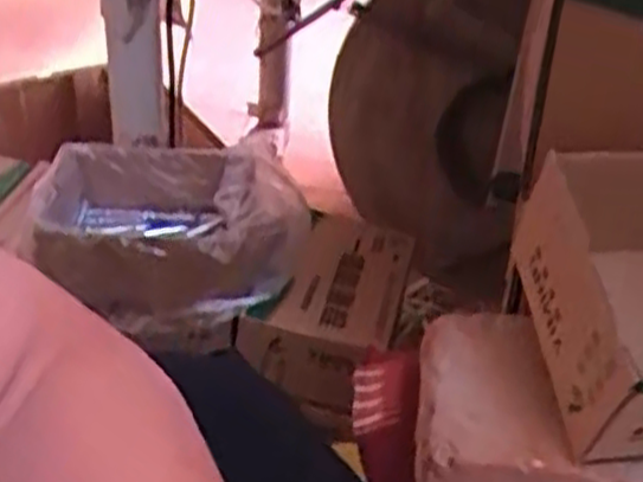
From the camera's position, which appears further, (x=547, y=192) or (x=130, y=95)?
(x=130, y=95)

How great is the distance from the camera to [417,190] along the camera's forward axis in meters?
1.14

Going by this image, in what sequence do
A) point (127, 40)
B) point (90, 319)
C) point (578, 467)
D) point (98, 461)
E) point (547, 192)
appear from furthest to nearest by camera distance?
point (127, 40)
point (547, 192)
point (578, 467)
point (90, 319)
point (98, 461)

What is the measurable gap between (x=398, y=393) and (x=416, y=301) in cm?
80.0

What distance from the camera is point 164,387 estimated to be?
338 mm

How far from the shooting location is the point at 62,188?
79.7cm

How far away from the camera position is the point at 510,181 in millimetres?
960

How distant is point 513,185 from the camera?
0.96 m

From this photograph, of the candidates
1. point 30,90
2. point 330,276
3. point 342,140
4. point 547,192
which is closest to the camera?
point 547,192

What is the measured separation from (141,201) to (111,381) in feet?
1.78

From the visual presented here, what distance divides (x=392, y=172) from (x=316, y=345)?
0.41 m

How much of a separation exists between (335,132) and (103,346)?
840 mm

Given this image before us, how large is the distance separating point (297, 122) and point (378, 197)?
435 millimetres

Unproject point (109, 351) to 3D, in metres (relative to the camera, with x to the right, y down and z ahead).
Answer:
(-0.081, 0.042, 0.341)

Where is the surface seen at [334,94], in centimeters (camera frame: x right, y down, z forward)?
(1.7, -18.6, 113.6)

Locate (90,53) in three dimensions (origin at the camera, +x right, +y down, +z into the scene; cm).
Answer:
(-50.0, -40.5, 195.9)

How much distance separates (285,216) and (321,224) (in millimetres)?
124

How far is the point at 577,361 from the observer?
1.354 feet

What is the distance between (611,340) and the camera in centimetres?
38.3

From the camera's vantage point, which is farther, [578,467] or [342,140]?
[342,140]

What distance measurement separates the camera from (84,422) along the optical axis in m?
0.30

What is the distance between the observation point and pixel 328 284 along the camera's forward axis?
820 millimetres

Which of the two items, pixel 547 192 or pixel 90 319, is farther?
pixel 547 192
